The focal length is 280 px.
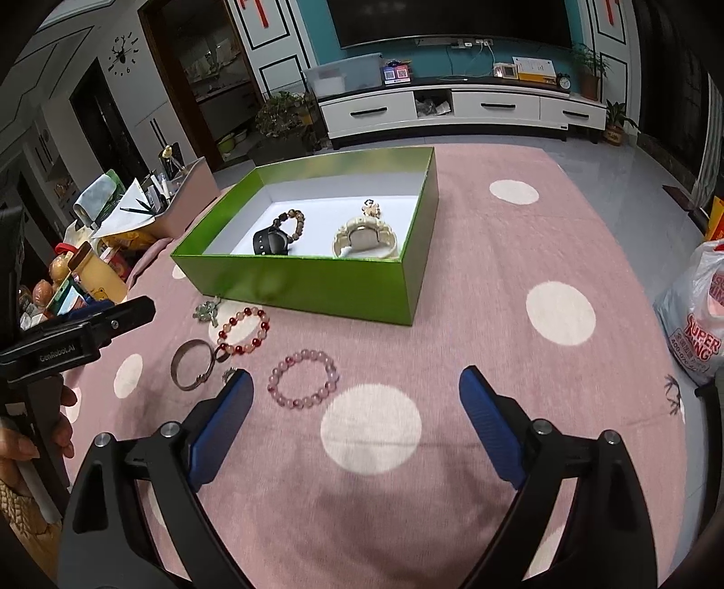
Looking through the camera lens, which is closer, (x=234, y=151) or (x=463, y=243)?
(x=463, y=243)

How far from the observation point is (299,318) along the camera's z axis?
0.26m

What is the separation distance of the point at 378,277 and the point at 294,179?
27.7 centimetres

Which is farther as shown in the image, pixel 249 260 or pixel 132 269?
pixel 132 269

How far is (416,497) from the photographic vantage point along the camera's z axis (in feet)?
0.47

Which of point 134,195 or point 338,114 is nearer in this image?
point 134,195

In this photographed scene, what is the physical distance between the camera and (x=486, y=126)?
1438 mm

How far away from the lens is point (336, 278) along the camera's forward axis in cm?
20.8

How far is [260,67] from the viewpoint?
1.48m

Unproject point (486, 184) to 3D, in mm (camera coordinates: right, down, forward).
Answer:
(182, -155, 343)

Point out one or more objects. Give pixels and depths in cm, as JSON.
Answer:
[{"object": "pink desk", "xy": [498, 281], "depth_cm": 23.6}]

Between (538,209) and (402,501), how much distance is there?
0.34 meters

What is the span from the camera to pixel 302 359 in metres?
0.23

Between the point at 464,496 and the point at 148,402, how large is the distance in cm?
32.3

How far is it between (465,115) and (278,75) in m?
1.37

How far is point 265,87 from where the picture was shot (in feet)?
5.31

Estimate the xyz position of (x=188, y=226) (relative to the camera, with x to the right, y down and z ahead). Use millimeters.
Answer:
(-360, -143, 499)

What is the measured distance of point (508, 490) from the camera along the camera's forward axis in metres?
0.13
